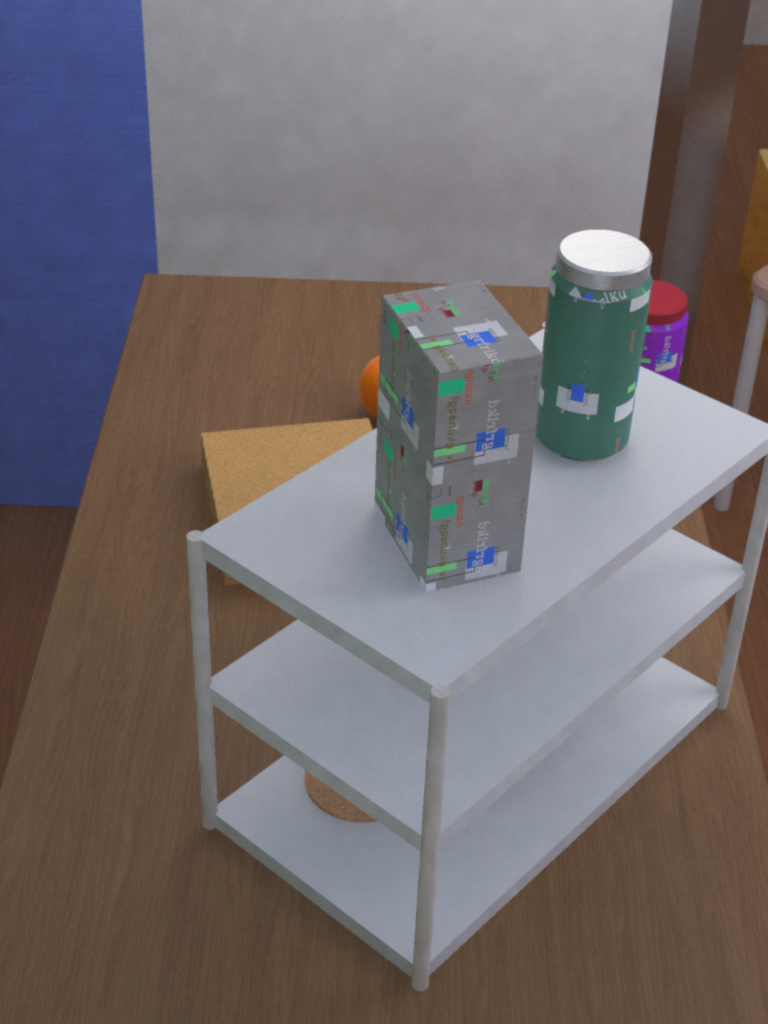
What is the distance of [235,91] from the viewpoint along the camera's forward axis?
77.44 inches

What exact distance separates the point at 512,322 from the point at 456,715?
0.302 m

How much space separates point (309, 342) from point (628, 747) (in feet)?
2.306

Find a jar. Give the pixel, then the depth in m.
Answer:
(593, 344), 1.075 m

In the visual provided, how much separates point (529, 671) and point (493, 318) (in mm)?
304

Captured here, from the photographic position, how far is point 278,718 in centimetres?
111.2

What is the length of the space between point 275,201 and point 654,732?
1.020 metres

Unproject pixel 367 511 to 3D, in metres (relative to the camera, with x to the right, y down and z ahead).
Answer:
(-0.011, 0.000, 1.085)

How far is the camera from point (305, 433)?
1.585 m

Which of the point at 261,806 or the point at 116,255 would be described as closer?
the point at 261,806

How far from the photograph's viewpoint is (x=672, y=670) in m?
1.361

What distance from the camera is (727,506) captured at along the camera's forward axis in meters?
2.837

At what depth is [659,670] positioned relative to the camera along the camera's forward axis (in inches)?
53.57

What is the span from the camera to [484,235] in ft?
6.827

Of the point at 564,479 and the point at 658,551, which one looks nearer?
the point at 564,479

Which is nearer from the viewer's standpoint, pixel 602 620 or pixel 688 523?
pixel 602 620

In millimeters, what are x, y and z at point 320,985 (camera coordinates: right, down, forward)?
(-45, 332, 1113)

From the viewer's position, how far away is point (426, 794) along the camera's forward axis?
0.995 metres
